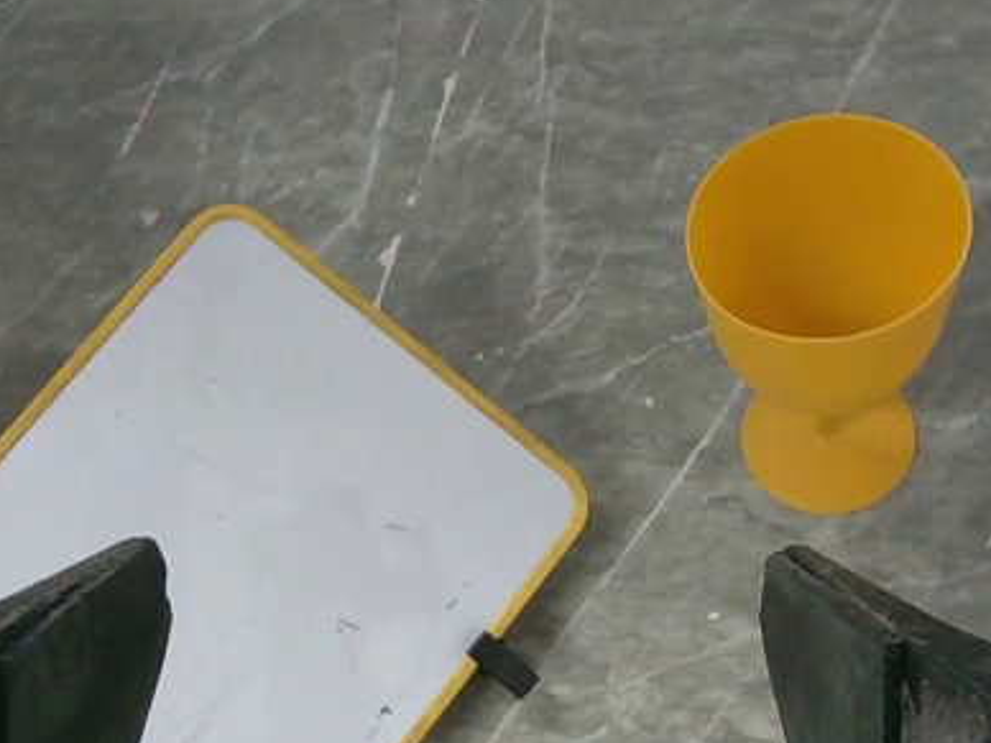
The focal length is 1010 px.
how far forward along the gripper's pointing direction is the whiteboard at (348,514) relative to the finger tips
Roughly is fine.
164 mm
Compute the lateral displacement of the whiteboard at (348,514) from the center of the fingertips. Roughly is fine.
left 62 mm
